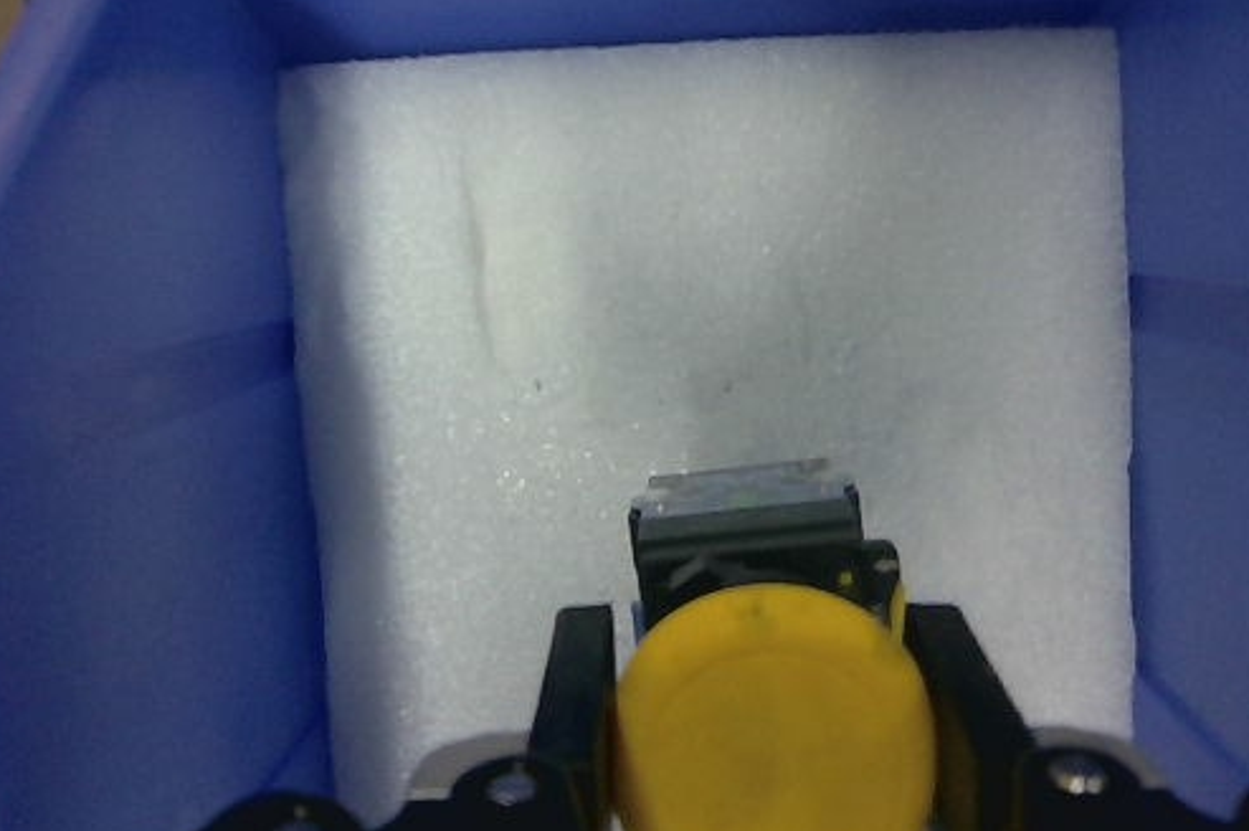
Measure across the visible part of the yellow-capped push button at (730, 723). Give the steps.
Actual size ≈ 3.4 cm
Edge pixels: (619, 723), (931, 723)
Apparent size = 931 − 619 = 312 px
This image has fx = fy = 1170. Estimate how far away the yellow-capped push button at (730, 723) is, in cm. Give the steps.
Depth = focal length × actual size / apparent size = 1170 × 3.4 / 312 = 12.8 cm
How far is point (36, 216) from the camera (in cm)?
15.8
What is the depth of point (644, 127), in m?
0.241
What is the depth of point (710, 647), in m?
0.127
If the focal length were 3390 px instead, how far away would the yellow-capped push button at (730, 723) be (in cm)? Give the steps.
Depth = focal length × actual size / apparent size = 3390 × 3.4 / 312 = 36.9 cm
